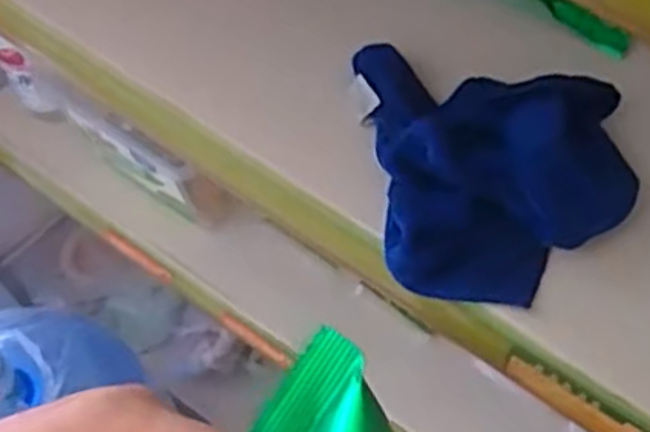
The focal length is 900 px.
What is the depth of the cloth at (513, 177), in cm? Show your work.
Opposite edges: (383, 172), (636, 174)
Real size ≈ 14.6 cm
Apparent size = √((636 - 383)² + (174 - 172)²) = 253 px
Depth = focal length × real size / apparent size = 900 × 14.6 / 253 = 51.9 cm
